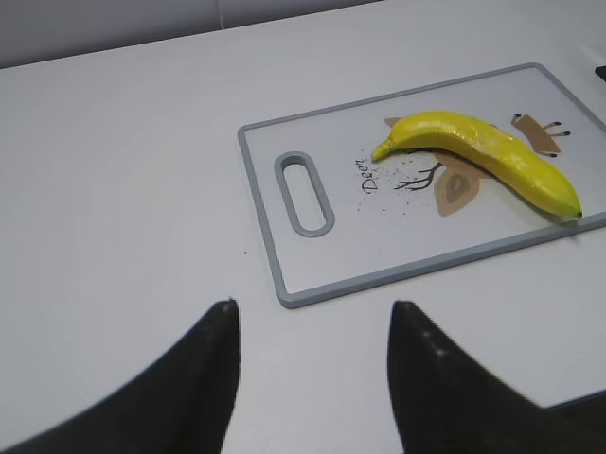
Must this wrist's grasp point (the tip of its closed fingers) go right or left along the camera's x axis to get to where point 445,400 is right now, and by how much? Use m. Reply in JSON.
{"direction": "right", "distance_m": 0.026}

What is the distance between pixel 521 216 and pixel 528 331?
4.19 inches

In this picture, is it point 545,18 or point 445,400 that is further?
point 545,18

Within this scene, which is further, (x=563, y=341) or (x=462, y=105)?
(x=462, y=105)

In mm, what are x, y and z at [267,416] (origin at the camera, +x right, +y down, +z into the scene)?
(-26, 141, 323)

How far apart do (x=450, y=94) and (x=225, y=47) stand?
291 mm

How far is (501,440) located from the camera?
0.068 metres

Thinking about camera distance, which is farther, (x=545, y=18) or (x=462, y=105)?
(x=545, y=18)

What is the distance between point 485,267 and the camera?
1.271ft

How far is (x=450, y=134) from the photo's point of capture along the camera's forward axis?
1.435 ft

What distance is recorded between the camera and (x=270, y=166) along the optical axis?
0.465m

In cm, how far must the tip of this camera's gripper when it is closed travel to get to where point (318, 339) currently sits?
24.4

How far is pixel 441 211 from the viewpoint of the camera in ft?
1.368

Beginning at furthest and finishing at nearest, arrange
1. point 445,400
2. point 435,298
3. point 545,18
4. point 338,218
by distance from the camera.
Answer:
point 545,18
point 338,218
point 435,298
point 445,400

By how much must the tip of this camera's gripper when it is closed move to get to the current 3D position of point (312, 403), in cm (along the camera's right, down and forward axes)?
(0.3, 10.1, 20.7)

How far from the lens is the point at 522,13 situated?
2.032ft

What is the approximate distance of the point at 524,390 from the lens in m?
0.078

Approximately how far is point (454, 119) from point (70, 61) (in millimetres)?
483

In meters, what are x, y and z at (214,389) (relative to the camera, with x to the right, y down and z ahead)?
(-0.019, 0.037, 0.098)

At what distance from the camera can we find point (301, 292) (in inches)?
14.76

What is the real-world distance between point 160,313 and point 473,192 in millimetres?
294

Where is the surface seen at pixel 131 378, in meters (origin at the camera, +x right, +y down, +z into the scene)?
(-0.030, 0.029, 0.081)

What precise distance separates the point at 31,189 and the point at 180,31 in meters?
0.313

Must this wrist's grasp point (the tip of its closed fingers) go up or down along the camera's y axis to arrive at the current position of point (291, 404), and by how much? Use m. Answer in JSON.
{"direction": "down", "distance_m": 0.102}

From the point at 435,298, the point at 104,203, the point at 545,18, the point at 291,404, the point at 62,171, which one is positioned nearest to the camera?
the point at 291,404

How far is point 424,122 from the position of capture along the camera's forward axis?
447 mm

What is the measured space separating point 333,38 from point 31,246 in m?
0.426
